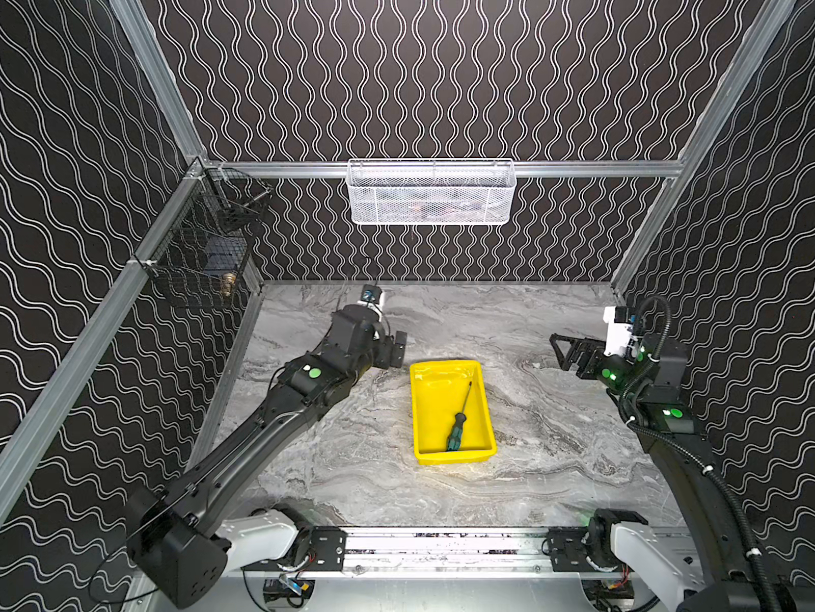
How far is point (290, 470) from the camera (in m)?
0.863
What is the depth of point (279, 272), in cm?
125.1
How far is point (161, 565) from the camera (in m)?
0.392
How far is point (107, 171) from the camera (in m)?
0.665
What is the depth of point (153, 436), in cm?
79.0
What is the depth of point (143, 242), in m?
0.748
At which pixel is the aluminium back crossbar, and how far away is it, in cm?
(211, 168), 92.9 cm
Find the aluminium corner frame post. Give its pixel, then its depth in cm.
(672, 190), 97.6 cm
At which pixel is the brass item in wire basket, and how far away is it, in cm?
(226, 283), 83.6 cm
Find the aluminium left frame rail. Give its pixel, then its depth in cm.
(39, 409), 53.0 cm
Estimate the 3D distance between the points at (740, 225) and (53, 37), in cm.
124.9
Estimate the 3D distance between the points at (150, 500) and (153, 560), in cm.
7.7
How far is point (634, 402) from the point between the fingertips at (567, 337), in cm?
21.3
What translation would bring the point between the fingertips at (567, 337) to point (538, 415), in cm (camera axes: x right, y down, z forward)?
-0.5, 20.1, 17.1
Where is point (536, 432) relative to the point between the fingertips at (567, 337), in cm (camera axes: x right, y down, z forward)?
-1.9, 23.5, 14.2
